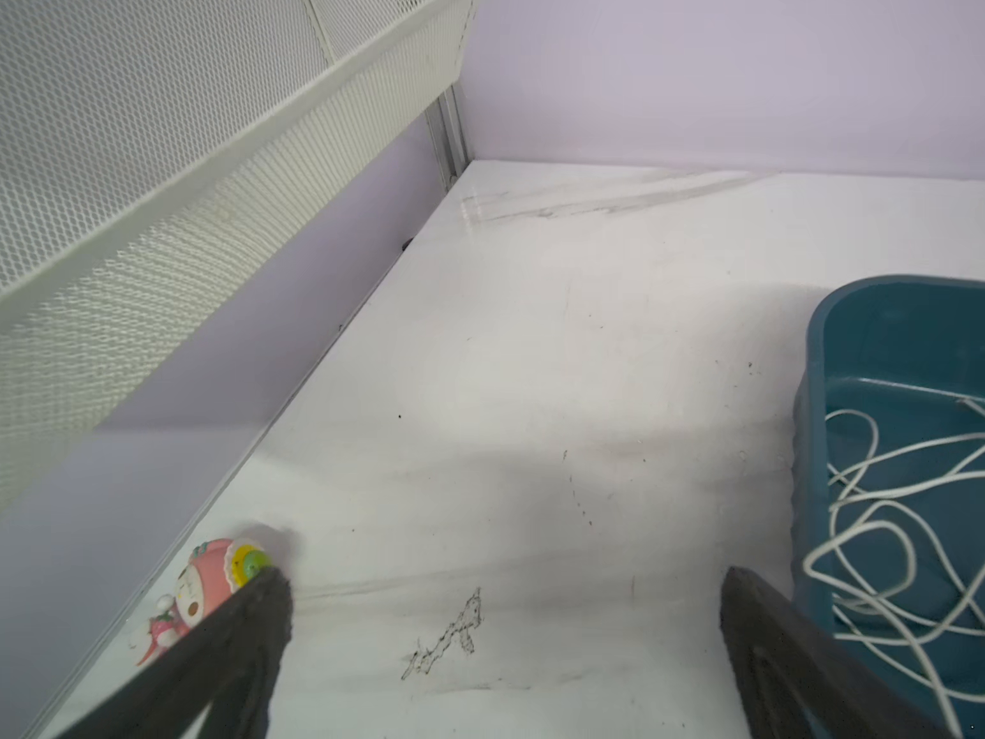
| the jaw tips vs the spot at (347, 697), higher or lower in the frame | Higher |
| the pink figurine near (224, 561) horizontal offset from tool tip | 13.4 cm to the left |
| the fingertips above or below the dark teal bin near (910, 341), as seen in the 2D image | Below |
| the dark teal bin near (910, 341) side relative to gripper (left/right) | Right |
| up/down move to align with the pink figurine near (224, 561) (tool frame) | 8.9 cm down |
